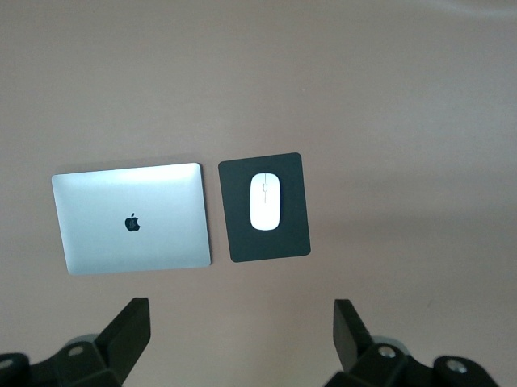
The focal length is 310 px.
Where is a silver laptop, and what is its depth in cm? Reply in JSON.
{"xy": [133, 219], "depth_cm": 63.3}
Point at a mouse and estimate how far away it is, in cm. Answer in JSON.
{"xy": [264, 187], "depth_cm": 60.8}
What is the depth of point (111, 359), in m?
0.117
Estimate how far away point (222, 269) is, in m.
0.650
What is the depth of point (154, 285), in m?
0.659
